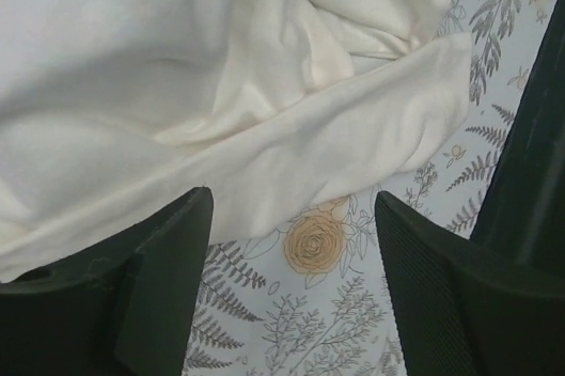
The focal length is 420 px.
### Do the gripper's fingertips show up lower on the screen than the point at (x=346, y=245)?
No.

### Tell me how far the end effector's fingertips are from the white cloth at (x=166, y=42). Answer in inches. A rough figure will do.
Approx. 3 inches.

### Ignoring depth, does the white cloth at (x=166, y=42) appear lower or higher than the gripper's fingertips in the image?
Higher.

